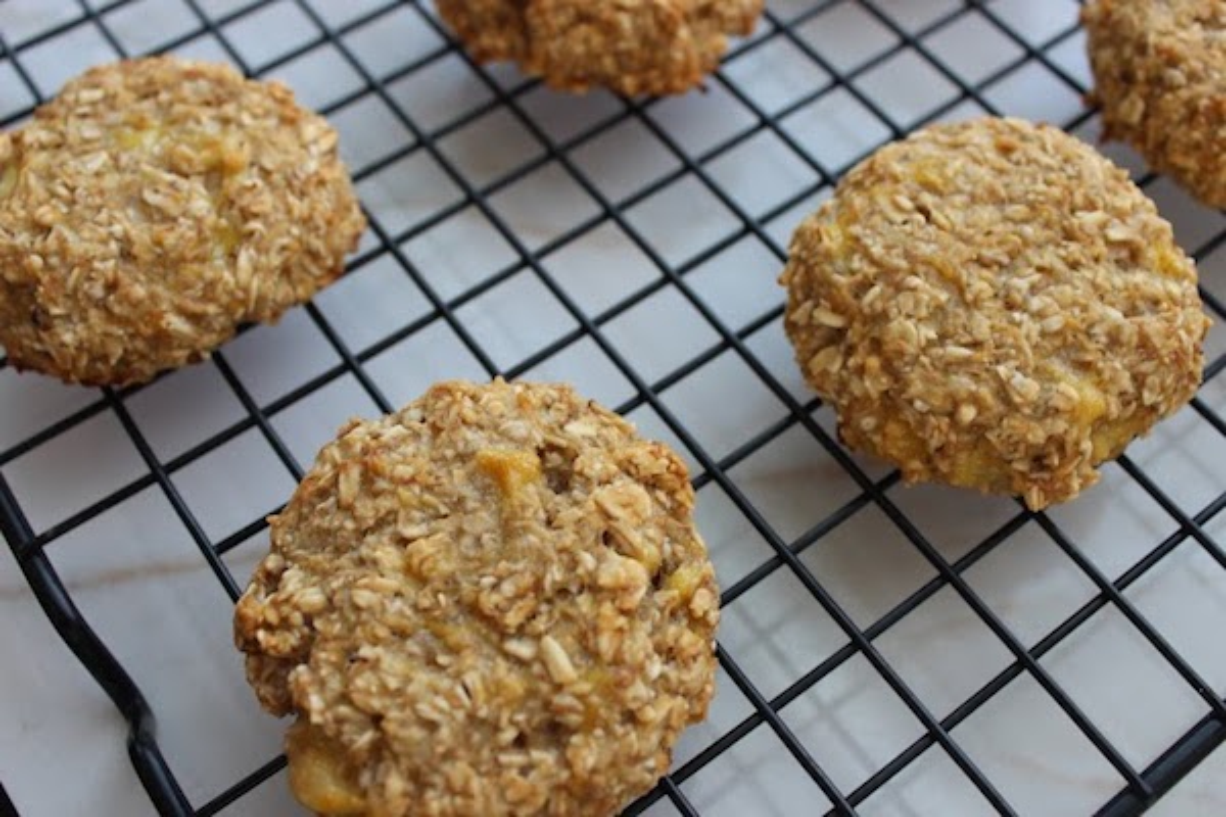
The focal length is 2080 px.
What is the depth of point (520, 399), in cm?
30.2
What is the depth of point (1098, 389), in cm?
30.4
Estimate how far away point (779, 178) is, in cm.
36.9
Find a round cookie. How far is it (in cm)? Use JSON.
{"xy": [994, 307], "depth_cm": 30.7}
